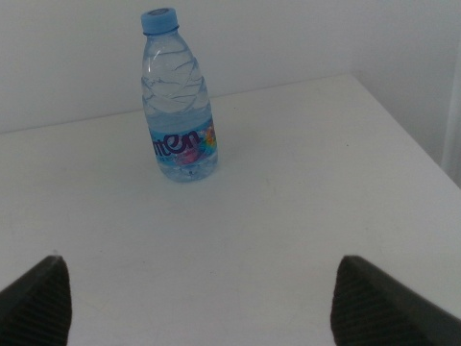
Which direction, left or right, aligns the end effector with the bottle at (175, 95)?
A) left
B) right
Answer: A) left
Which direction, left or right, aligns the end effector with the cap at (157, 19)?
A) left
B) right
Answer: A) left
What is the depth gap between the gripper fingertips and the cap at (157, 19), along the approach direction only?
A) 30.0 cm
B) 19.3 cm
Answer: A) 30.0 cm
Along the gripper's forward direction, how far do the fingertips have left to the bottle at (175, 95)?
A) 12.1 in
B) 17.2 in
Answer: A) 12.1 in
